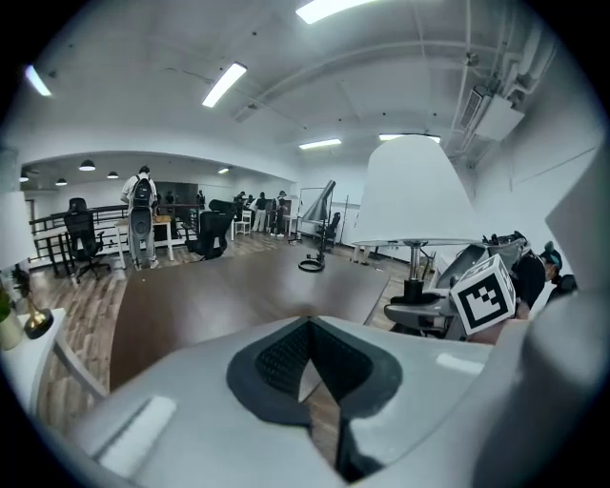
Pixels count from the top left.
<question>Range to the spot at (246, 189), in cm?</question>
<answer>About 508.8 centimetres from the camera.</answer>
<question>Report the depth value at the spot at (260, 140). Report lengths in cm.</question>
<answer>It's about 355.7 centimetres away.</answer>
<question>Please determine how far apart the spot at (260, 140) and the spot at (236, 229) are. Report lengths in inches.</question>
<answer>roughly 115.0 inches</answer>
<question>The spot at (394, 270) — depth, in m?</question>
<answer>Looks like 2.984 metres.</answer>
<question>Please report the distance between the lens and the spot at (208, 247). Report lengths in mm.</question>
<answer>It's about 1632 millimetres away.</answer>
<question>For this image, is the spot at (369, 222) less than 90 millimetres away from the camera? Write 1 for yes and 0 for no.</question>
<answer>0</answer>
